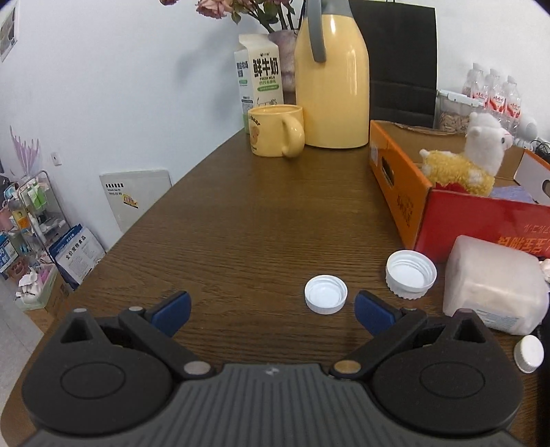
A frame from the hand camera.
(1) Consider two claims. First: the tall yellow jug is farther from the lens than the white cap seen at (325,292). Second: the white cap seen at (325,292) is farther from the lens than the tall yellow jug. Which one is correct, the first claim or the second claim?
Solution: the first claim
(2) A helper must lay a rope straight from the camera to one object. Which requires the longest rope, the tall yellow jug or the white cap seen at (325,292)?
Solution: the tall yellow jug
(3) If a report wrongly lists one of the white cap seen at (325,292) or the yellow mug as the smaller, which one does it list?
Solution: the yellow mug
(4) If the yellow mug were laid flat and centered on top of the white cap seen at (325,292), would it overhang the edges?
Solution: yes
